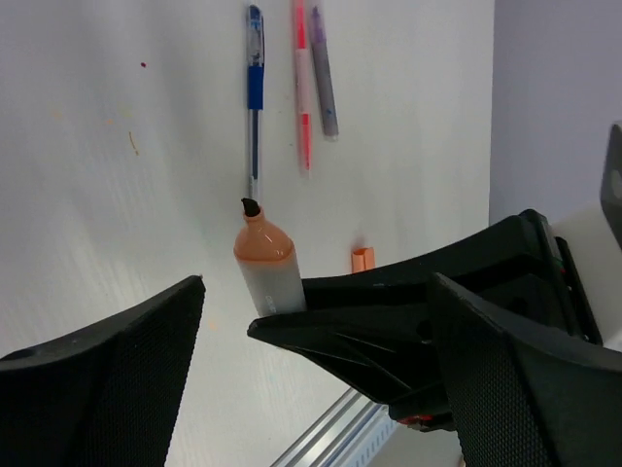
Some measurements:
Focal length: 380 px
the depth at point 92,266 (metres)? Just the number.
0.214
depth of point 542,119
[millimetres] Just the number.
636
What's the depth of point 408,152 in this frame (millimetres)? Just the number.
446
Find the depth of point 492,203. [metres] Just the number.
0.745
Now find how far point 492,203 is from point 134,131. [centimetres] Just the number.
69.3
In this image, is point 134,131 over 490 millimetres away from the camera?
no
